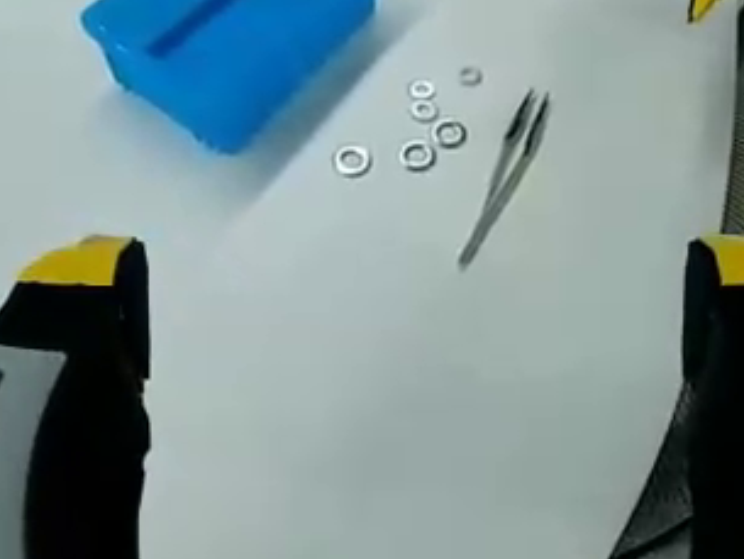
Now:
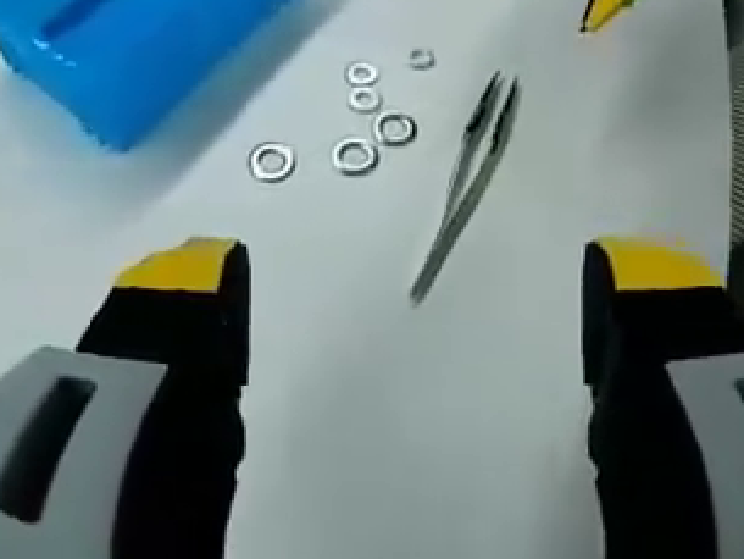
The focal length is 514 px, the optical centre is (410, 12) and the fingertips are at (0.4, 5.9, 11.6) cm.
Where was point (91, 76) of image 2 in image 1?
[198, 92]
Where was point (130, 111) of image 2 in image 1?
[234, 120]
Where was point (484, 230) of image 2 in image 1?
[523, 218]
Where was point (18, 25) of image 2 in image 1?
[127, 49]
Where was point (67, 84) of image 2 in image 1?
[176, 99]
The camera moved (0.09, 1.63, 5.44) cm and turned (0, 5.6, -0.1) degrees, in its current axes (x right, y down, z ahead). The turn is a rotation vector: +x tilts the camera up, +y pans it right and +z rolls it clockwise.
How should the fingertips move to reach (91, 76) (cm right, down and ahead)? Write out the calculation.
Same point in image 1: (198, 92)
Lens distortion: too large to triangulate
Estimated depth ≈ 15.5 cm
Right of the camera ≈ -11.2 cm
Down from the camera ≈ 2.3 cm
Offset = (right, down, depth) - fingertips = (-11.2, 2.3, 15.5) - (0.4, 5.9, 11.6) = (-11.6, -3.6, 3.9) cm
Between the fingers? no
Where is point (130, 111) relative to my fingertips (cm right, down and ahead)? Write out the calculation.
Same point in image 1: (234, 120)
Lens distortion: too large to triangulate
Estimated depth ≈ 18.2 cm
Right of the camera ≈ -11.2 cm
Down from the camera ≈ 3.9 cm
Offset = (right, down, depth) - fingertips = (-11.2, 3.9, 18.2) - (0.4, 5.9, 11.6) = (-11.6, -2.0, 6.6) cm
Between the fingers? no
